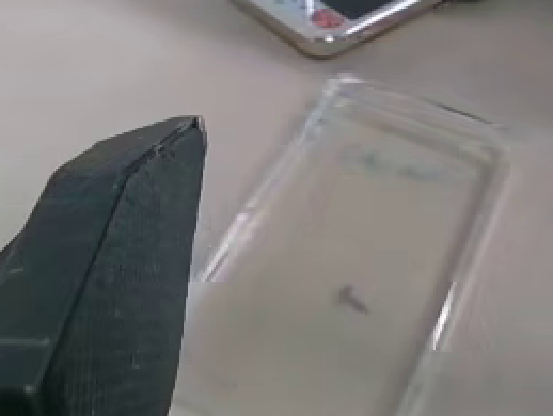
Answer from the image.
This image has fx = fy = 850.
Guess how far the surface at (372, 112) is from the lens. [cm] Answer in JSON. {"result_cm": 24.9}
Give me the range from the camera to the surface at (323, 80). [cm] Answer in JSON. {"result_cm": 25.9}
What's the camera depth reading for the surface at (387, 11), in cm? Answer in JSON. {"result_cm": 27.7}
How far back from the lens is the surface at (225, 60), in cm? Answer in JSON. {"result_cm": 26.5}
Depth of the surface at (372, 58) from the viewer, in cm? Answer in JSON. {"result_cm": 26.8}
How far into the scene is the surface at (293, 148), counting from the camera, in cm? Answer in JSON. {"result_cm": 23.9}
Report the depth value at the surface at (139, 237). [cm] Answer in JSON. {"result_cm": 7.9}
